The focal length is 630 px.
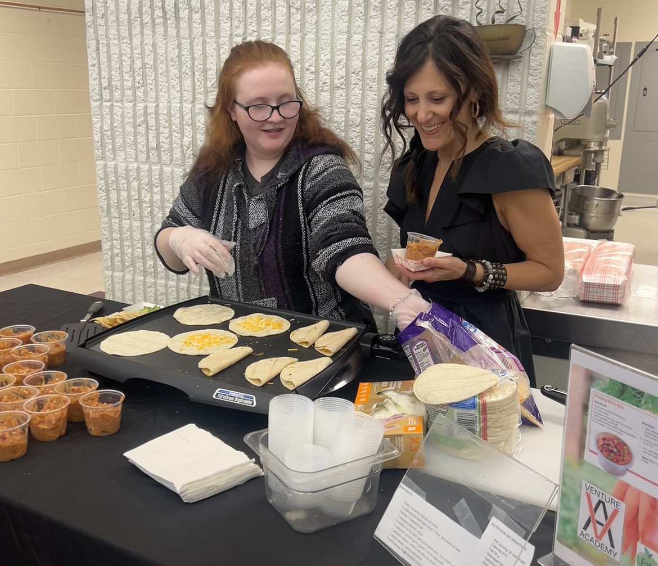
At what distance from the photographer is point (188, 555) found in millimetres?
967

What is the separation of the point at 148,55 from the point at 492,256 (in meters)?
2.04

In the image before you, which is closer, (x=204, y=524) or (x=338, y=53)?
(x=204, y=524)

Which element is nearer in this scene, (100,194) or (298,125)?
(298,125)

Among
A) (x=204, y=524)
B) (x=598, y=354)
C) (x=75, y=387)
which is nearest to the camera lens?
(x=598, y=354)

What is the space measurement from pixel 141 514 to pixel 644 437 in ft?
2.57

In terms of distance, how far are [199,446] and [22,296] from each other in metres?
1.37

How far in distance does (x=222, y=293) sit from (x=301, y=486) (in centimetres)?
127

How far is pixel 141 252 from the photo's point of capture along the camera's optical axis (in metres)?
3.34

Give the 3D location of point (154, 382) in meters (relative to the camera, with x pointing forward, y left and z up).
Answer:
(1.48, 0.41, -0.23)

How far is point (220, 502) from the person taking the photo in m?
1.09

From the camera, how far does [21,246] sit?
5.57 m

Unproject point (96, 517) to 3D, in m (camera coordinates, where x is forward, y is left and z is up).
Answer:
(1.05, 0.39, -0.39)

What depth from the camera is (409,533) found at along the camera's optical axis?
0.95 metres

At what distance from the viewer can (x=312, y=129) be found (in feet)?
6.73

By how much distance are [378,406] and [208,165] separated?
1205mm

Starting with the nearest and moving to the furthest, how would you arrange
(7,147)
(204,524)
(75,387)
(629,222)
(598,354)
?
(598,354) → (204,524) → (75,387) → (7,147) → (629,222)

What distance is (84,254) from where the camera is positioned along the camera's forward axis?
20.7ft

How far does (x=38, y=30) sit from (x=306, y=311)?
15.5ft

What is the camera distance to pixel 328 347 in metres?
1.51

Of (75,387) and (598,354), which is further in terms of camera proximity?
(75,387)

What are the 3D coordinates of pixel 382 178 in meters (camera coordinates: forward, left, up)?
(2.58, -0.22, 0.43)

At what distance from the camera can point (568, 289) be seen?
7.95 ft
